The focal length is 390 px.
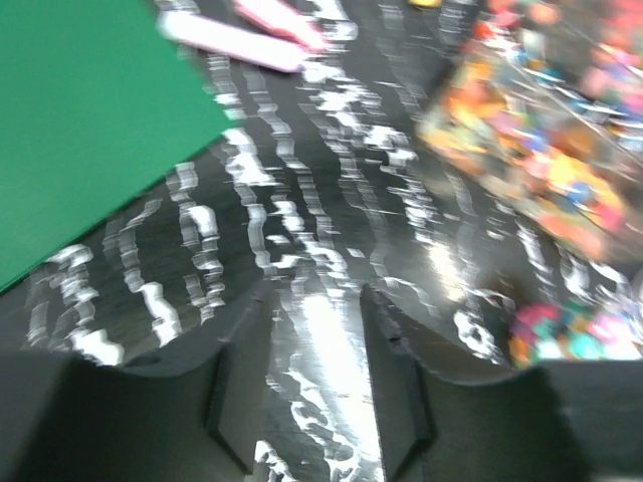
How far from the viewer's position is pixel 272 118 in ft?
1.153

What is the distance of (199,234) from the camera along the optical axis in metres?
0.323

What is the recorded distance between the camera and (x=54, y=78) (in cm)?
30.6

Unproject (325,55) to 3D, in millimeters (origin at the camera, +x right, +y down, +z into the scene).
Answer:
(2, -180, 372)

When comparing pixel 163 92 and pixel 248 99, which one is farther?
pixel 248 99

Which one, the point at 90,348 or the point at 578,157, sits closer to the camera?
the point at 90,348

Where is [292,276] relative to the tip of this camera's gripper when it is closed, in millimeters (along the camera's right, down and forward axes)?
(-24, 8, 185)

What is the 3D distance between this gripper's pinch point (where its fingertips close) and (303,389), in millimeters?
200

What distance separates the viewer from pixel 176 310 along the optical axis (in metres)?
0.310

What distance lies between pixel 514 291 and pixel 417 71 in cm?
23.8

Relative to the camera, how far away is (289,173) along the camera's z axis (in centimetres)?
34.7

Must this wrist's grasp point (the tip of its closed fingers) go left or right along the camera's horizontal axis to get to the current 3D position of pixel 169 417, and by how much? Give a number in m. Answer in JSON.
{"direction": "left", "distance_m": 0.018}

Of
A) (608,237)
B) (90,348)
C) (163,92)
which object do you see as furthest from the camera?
(608,237)

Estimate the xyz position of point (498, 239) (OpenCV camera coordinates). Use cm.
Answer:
(17.3, -0.5, 38.3)

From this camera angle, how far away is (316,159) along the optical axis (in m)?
0.355

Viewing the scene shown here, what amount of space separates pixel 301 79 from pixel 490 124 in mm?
179

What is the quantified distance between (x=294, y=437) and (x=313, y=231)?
0.560ft

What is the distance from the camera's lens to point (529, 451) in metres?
0.036

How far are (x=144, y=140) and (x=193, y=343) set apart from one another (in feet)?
0.928

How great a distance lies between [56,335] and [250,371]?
10.57 inches

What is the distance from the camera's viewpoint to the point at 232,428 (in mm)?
78

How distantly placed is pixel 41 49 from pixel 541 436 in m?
0.401

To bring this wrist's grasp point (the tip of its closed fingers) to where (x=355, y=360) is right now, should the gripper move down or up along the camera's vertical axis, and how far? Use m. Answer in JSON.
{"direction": "down", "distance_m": 0.080}

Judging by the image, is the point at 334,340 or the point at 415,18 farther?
the point at 415,18

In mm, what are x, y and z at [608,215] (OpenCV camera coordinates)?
(284, -29, 385)

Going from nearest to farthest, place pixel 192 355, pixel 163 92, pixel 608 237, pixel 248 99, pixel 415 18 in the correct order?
pixel 192 355
pixel 163 92
pixel 248 99
pixel 608 237
pixel 415 18

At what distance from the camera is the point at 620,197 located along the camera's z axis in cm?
38.6
